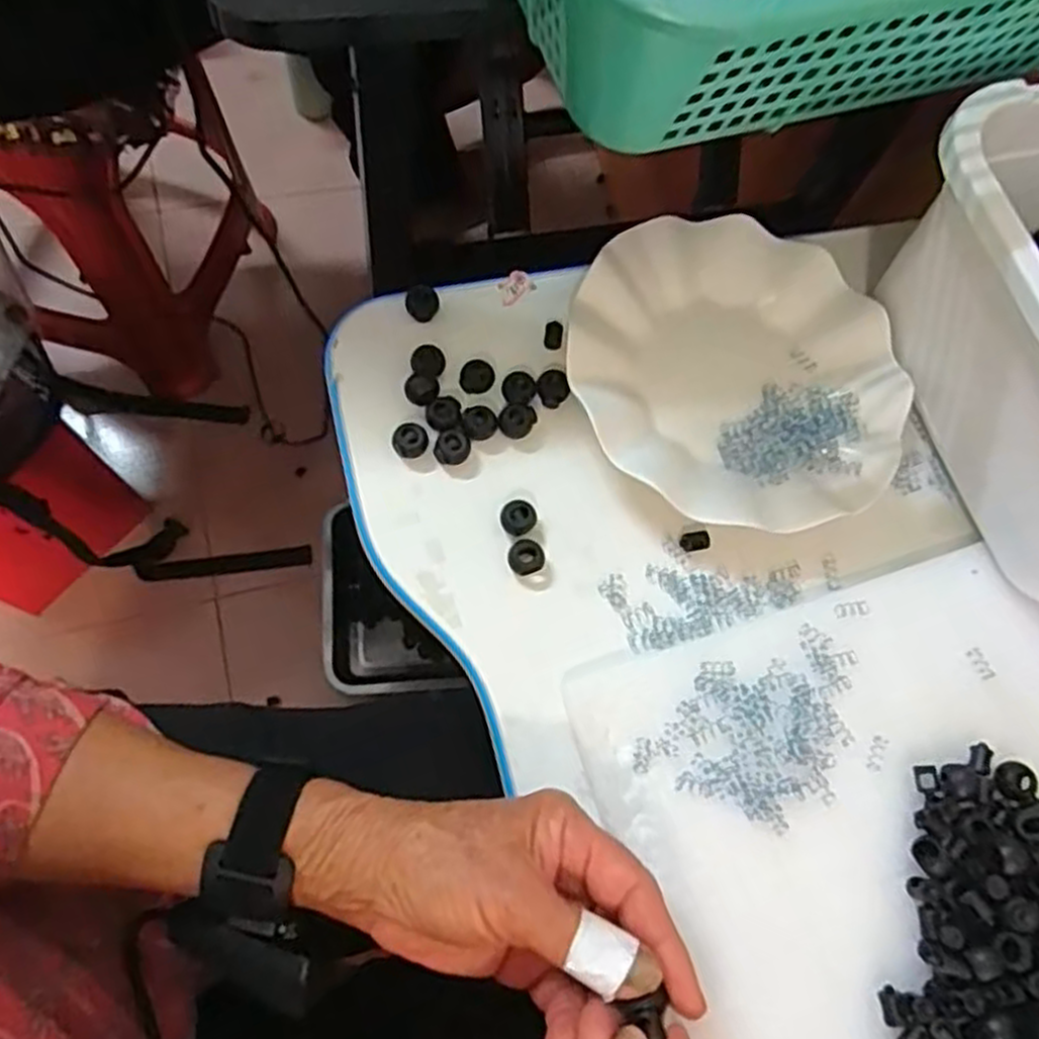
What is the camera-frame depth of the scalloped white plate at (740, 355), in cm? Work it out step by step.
Edges: (567, 377), (909, 377)
Real size parallel to the image plane ≈ 18.4 cm
Apparent size = 909 - 567 = 342 px
Focal length ≈ 780 px
Depth = focal length × real size / apparent size = 780 × 18.4 / 342 = 42.0 cm
